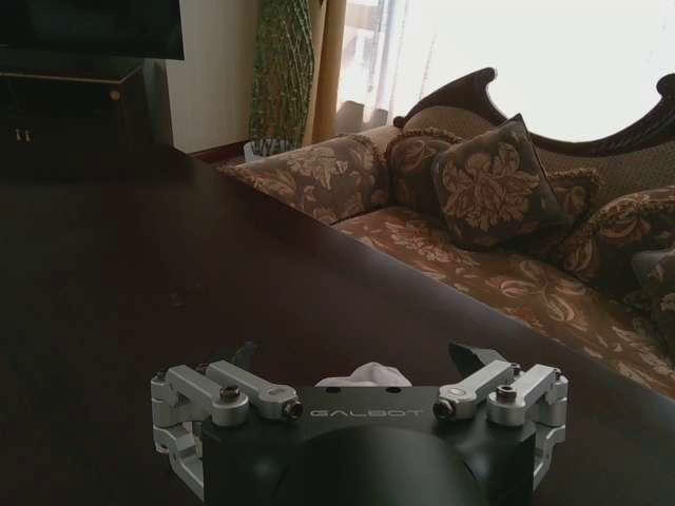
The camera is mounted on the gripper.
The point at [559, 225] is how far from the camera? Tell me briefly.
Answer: Around 126.8cm.
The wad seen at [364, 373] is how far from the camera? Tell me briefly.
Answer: Around 33.3cm.
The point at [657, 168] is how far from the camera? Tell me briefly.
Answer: Around 125.4cm.
